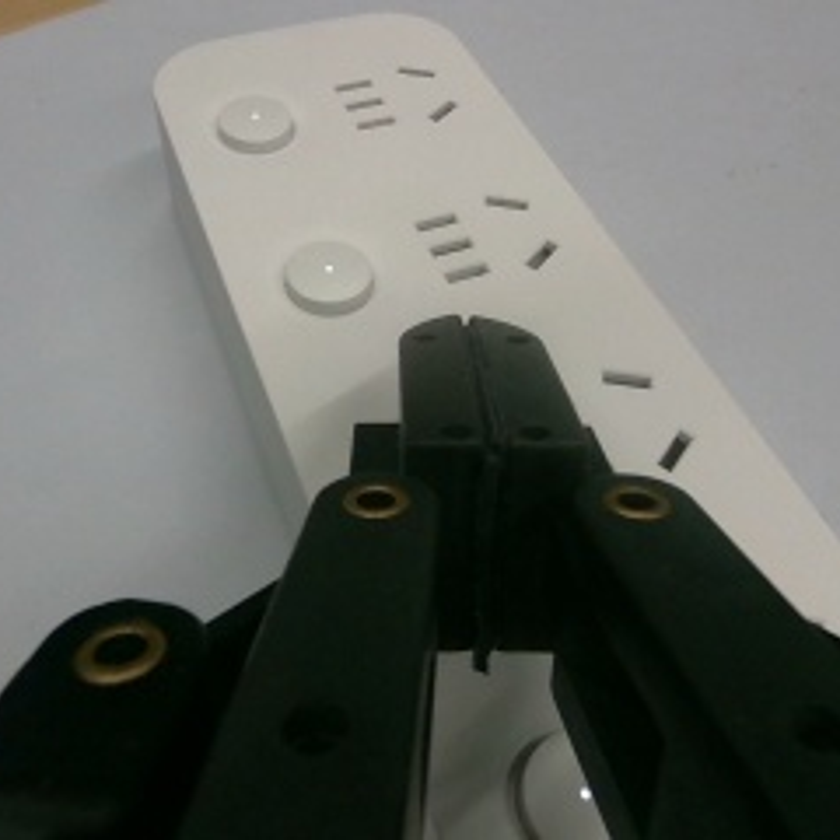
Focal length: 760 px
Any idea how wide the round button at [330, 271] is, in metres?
~0.015m
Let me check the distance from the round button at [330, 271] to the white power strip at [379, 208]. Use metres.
~0.020m
